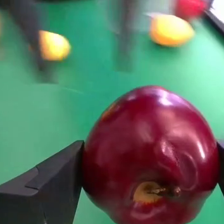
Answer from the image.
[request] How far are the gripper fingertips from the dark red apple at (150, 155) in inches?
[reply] 1.1
